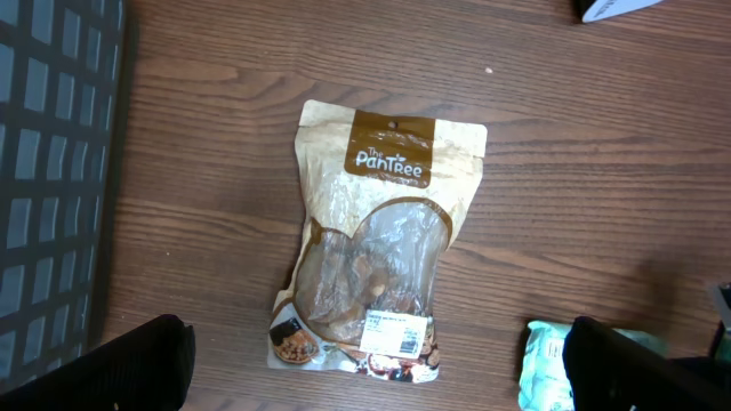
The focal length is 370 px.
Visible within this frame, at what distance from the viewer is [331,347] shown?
0.30 metres

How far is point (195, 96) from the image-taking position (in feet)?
1.04

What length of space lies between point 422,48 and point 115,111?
25.4cm

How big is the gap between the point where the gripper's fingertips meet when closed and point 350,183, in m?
0.20

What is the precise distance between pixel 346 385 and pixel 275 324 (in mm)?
90

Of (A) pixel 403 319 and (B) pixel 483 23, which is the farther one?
(B) pixel 483 23

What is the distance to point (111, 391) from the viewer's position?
0.07m

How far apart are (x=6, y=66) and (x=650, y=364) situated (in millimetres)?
265

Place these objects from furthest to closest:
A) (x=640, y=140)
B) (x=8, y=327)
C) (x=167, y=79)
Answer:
(x=640, y=140) → (x=167, y=79) → (x=8, y=327)

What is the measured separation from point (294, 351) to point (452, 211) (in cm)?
17.2

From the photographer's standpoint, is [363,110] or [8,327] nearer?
[8,327]

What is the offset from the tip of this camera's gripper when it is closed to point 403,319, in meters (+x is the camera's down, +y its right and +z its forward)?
(0.055, 0.028, 0.199)

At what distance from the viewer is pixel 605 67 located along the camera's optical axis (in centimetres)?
34.0

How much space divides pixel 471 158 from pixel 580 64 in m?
0.14

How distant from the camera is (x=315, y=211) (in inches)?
11.56

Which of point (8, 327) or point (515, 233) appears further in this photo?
point (515, 233)

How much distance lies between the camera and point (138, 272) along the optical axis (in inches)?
12.49

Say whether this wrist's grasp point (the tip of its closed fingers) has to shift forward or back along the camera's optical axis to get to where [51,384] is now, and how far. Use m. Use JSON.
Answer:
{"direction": "back", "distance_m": 0.034}

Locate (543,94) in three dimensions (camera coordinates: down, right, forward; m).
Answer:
(-0.103, 0.158, 0.336)

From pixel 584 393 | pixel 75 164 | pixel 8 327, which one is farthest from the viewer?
pixel 75 164

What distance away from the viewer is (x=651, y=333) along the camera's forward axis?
347 millimetres

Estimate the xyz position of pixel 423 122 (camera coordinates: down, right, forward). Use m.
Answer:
(-0.073, 0.046, 0.319)

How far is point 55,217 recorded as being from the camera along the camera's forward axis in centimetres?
22.0

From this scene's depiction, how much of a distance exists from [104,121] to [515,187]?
332 millimetres

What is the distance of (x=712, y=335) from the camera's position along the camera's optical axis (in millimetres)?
351

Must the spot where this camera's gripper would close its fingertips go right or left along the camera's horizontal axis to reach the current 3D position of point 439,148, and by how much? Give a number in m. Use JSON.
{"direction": "right", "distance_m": 0.059}

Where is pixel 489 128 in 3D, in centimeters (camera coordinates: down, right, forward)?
(-7.1, 10.8, 33.3)
